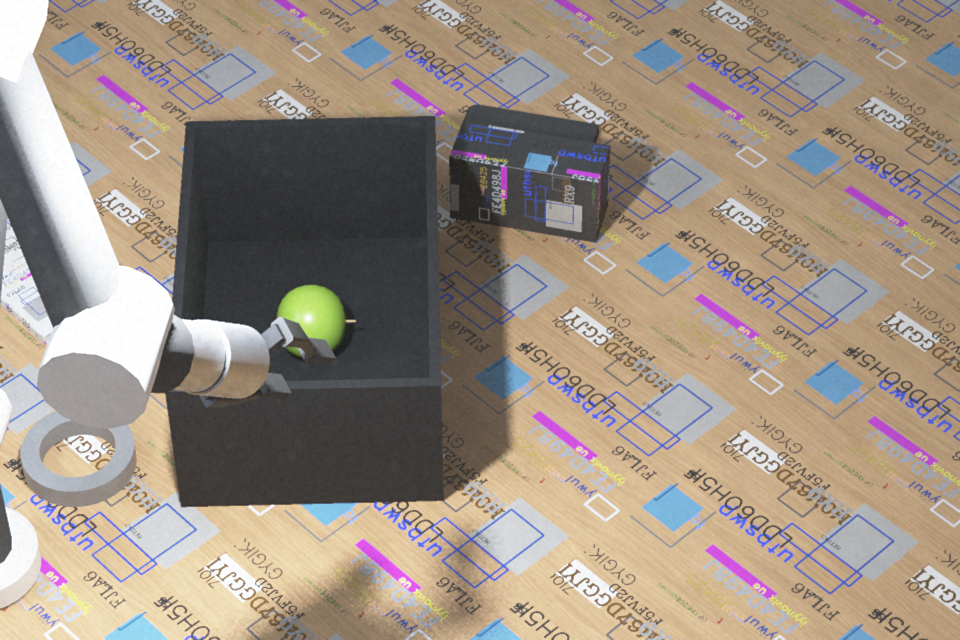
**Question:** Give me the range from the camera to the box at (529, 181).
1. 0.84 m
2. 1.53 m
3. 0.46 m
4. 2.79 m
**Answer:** 4

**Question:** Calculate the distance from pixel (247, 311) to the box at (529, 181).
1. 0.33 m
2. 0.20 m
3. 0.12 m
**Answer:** 1

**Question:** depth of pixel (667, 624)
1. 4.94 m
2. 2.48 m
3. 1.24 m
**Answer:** 2

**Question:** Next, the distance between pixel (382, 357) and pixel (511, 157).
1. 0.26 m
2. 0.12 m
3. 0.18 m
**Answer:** 1

